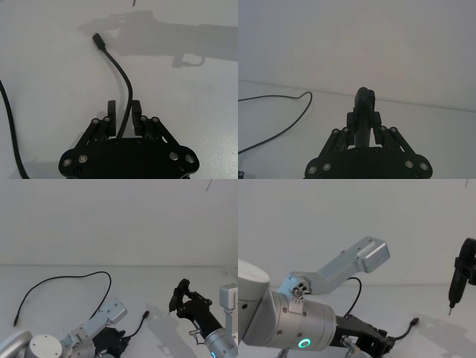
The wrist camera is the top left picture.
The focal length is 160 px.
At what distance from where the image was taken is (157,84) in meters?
0.212

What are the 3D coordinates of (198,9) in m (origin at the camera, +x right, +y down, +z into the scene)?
(0.149, -0.147, 0.288)

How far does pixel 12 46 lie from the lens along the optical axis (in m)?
0.264

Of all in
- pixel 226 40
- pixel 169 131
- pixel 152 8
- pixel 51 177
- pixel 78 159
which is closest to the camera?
pixel 78 159

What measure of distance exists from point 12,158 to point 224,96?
264mm

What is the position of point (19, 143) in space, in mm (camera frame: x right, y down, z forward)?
(-115, 63, 177)

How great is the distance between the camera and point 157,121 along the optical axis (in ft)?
0.487

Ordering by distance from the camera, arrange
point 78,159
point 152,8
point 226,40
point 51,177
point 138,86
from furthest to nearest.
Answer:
point 152,8
point 226,40
point 138,86
point 51,177
point 78,159

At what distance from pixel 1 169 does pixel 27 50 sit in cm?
17.9

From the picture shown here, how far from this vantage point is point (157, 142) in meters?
0.110

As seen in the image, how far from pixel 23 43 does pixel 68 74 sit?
0.115 meters

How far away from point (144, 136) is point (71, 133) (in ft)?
0.285

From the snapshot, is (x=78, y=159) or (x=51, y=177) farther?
(x=51, y=177)

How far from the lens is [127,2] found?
1.015 ft

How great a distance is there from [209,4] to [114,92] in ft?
0.845

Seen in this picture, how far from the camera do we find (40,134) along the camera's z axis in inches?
7.12

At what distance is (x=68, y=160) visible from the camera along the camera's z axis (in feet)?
0.325

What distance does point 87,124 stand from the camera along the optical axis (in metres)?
0.185

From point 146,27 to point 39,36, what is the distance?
0.621 ft

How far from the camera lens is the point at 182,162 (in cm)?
9.6

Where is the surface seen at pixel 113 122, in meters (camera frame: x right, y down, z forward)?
(-0.005, 0.031, 0.151)

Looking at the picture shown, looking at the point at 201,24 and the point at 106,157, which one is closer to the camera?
the point at 106,157

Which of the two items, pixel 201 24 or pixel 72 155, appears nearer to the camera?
pixel 72 155
